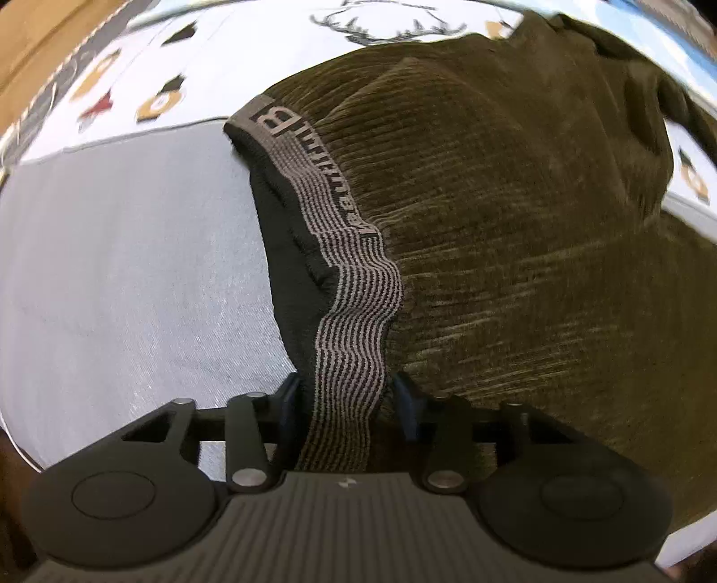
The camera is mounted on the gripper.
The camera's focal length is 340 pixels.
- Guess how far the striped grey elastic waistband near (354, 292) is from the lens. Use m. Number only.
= 0.152
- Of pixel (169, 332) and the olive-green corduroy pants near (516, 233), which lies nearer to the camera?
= olive-green corduroy pants near (516, 233)
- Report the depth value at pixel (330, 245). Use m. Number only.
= 0.161
